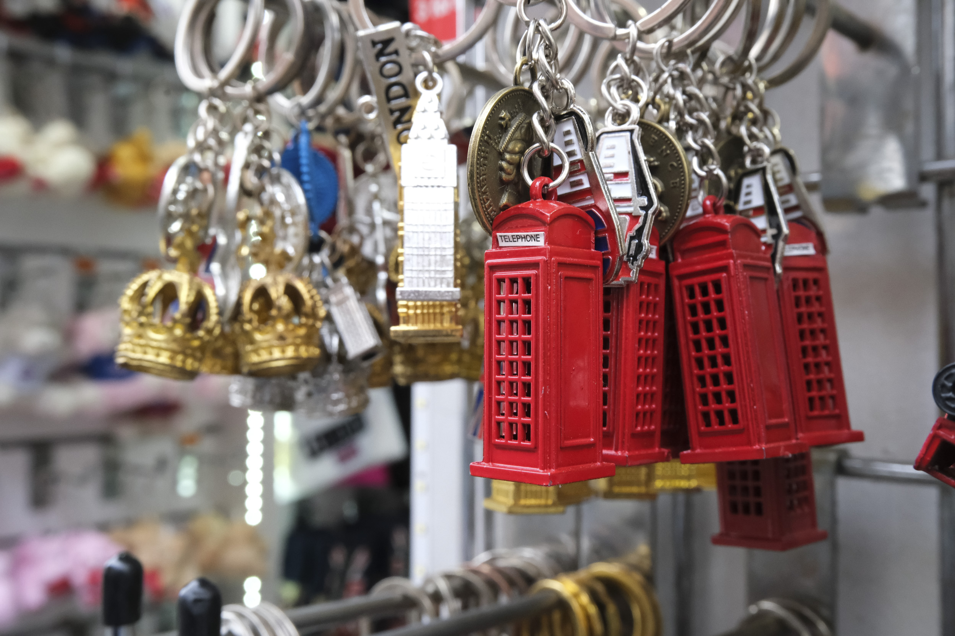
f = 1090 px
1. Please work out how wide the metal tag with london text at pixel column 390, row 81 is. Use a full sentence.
The metal tag with london text at pixel column 390, row 81 is roughly 8 millimetres across.
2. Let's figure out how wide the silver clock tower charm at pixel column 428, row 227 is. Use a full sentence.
The real width of the silver clock tower charm at pixel column 428, row 227 is roughly 10 millimetres.
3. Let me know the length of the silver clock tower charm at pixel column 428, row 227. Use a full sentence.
Measured along its longest side, the silver clock tower charm at pixel column 428, row 227 is about 46 millimetres.
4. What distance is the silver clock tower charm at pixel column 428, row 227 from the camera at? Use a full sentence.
The distance from the camera to the silver clock tower charm at pixel column 428, row 227 is 188 millimetres.
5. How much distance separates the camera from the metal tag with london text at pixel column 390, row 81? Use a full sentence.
The distance from the camera to the metal tag with london text at pixel column 390, row 81 comes out to 214 millimetres.
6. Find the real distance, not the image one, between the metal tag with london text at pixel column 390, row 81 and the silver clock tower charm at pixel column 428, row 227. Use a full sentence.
The actual distance between the metal tag with london text at pixel column 390, row 81 and the silver clock tower charm at pixel column 428, row 227 is close to 41 millimetres.
